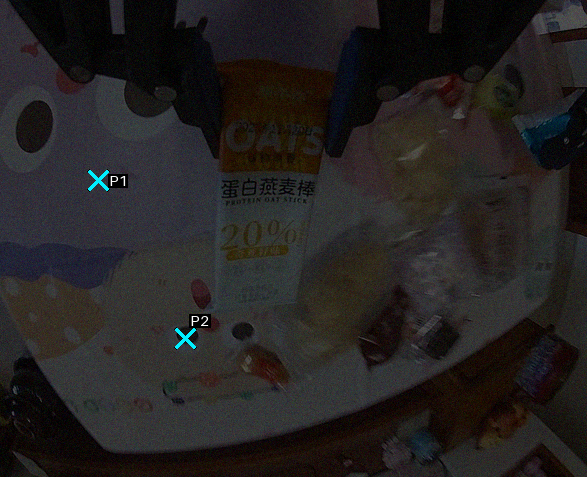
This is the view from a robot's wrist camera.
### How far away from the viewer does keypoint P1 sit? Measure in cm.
approximately 17.6 centimetres

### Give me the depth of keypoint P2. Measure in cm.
approximately 22.5 centimetres

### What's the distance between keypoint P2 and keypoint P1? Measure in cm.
approximately 14.2 centimetres

